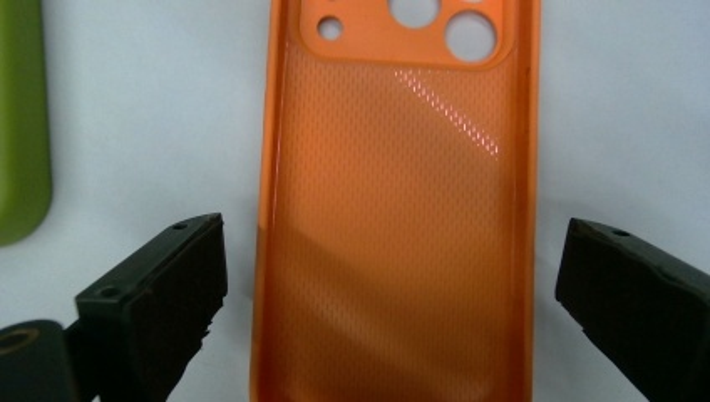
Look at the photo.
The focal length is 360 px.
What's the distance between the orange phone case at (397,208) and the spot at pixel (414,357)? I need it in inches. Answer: 1.7 in.
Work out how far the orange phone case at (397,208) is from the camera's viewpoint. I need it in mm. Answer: 104 mm.
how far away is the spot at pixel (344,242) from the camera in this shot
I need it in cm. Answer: 10.4 cm.
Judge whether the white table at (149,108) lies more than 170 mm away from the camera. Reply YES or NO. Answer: NO.
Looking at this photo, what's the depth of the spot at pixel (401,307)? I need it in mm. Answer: 103 mm.
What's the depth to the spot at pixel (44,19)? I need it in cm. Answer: 10.8 cm.
